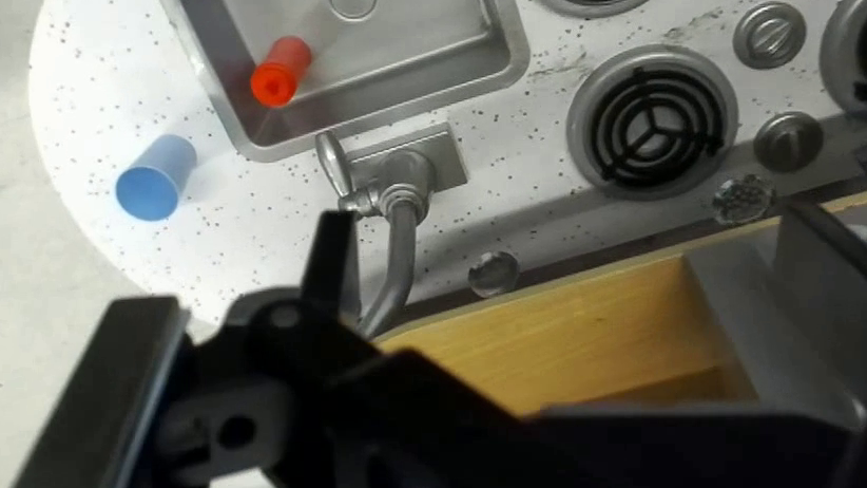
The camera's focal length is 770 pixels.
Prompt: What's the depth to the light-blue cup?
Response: 55.6 cm

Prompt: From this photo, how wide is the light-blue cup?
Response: 4.2 cm

